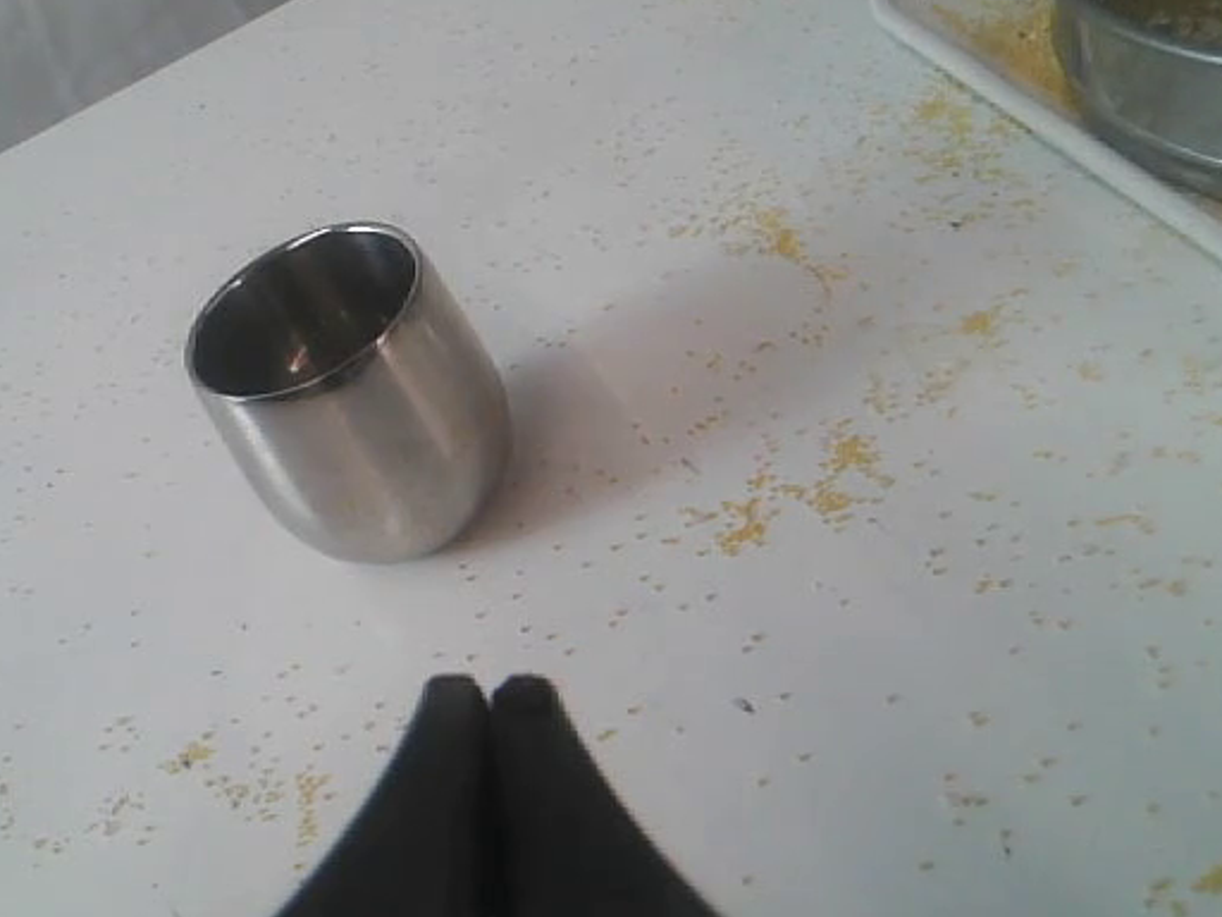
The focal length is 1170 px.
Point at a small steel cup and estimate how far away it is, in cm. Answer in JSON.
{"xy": [340, 368], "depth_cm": 27.6}
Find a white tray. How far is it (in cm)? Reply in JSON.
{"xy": [970, 5], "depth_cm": 41.8}
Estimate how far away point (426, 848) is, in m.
0.083
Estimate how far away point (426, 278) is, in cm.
29.1
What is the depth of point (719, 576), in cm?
28.8
